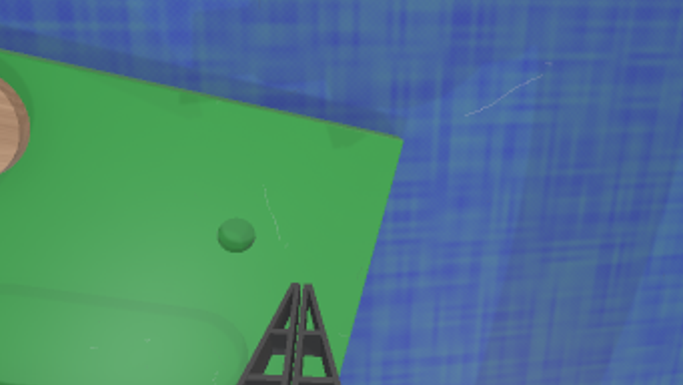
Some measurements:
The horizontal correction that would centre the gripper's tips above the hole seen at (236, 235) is 0.9 inches.
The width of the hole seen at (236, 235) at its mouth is 0.6 inches.
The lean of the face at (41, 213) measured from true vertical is 90°.
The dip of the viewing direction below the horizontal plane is 70°.
